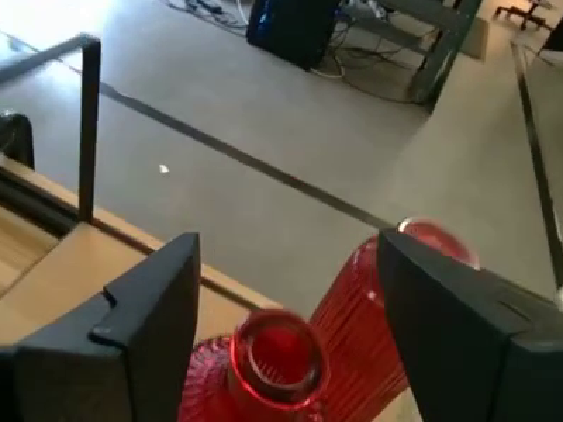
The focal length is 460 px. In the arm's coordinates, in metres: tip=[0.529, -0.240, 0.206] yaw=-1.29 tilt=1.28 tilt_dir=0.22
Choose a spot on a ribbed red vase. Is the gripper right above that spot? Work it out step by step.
Ribbed red vase: at (258, 369)
Going straight down, the gripper lands at: (268, 305)
Gap right in the picture ≈ -0.002 m
Gap up in the picture ≈ -0.017 m
Picture right, in the arm's axes = (cos(yaw), sin(yaw)) = (cos(-1.29), sin(-1.29)) = (0.277, -0.961)
Picture up, in the arm's axes = (-sin(yaw), cos(yaw)) = (0.961, 0.277)
Move = gap right × picture right + gap up × picture up = -0.002 × (0.277, -0.961) + (-0.017) × (0.961, 0.277) = (-0.017, -0.003) m
Goal = tip + move = (0.529, -0.240) + (-0.017, -0.003) = (0.512, -0.243) m
Length of the move = √((-0.017)² + (-0.003)²) = 0.017 m
Lined up (within 0.02 m)? 0.017 < 0.02, so yes
